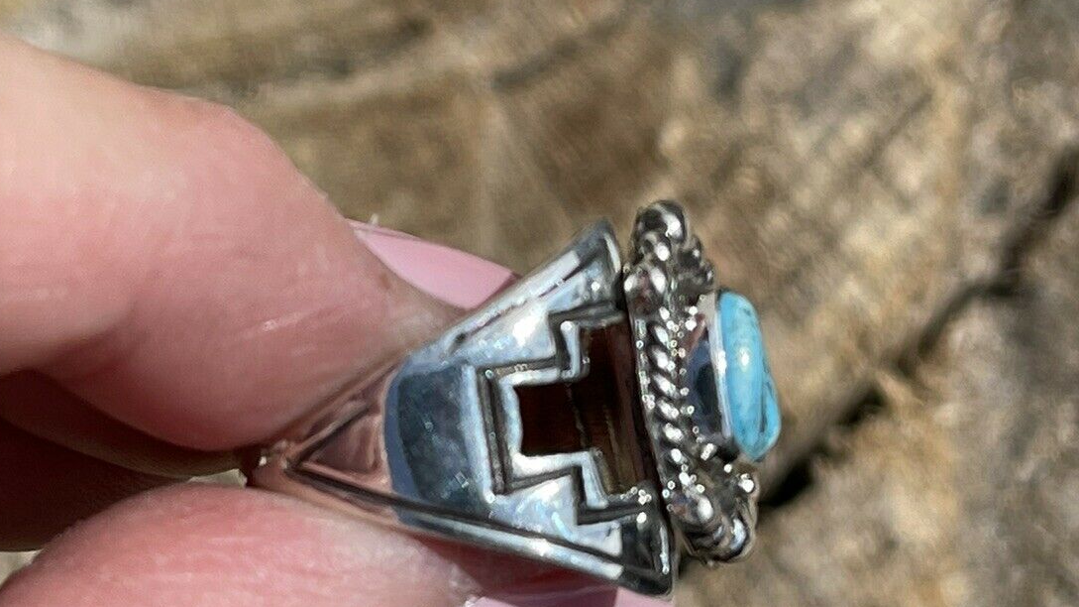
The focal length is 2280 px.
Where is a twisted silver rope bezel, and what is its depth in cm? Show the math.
Pixel: (663, 383)
Opposite edges: (650, 208), (716, 560)
Apparent span = √((716 - 650)² + (560 - 208)²) = 358 px
Real span ≈ 1.7 cm
Depth = focal length · real span / apparent span = 2280 · 1.7 / 358 = 10.8 cm
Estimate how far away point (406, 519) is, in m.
0.11
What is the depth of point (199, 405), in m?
0.12
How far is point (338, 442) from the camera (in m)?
0.11
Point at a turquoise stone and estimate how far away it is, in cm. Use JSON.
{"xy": [746, 378], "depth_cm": 11.0}
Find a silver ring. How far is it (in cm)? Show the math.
Pixel: (564, 417)
Opposite edges: (255, 483), (769, 373)
Apparent span = √((769 - 255)² + (483 - 373)²) = 526 px
Real span ≈ 2.5 cm
Depth = focal length · real span / apparent span = 2280 · 2.5 / 526 = 10.8 cm
